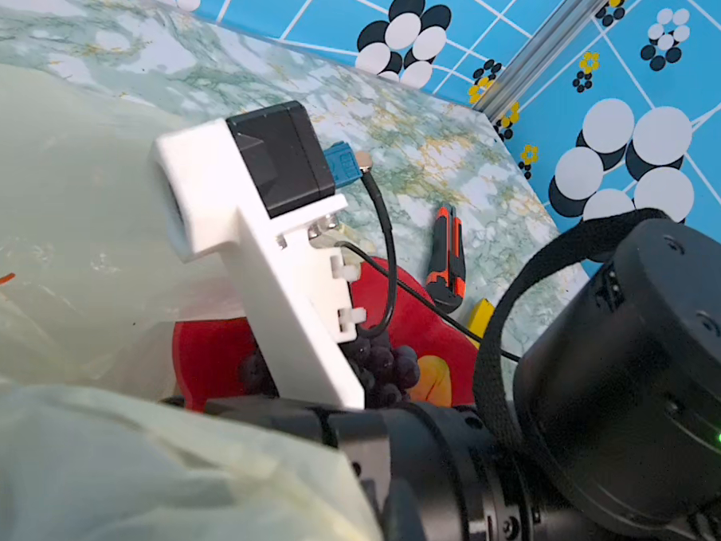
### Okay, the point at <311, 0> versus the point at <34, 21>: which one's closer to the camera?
That would be the point at <34, 21>.

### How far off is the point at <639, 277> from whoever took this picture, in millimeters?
I'd say 126 millimeters.

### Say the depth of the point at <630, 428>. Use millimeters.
The depth is 131 millimeters.

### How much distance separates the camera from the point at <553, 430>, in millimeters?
149 millimeters.

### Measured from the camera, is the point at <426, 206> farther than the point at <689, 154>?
No.

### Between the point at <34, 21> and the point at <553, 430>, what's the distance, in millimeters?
Around 454 millimeters, point to point.

